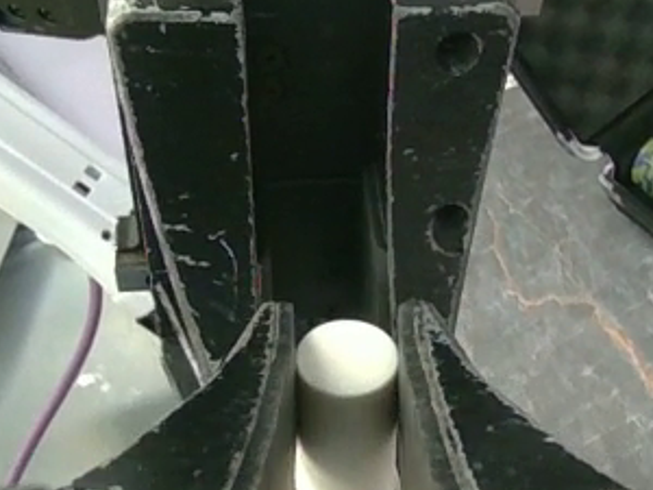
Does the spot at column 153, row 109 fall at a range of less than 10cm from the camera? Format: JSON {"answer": false}
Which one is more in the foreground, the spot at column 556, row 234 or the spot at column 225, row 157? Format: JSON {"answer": "spot at column 225, row 157"}
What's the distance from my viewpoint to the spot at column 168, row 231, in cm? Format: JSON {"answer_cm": 16.3}
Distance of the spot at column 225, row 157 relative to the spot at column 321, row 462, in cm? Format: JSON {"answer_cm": 5.3}
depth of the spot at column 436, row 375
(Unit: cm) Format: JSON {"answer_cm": 10.9}
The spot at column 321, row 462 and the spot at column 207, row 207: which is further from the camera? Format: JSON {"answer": "spot at column 207, row 207"}
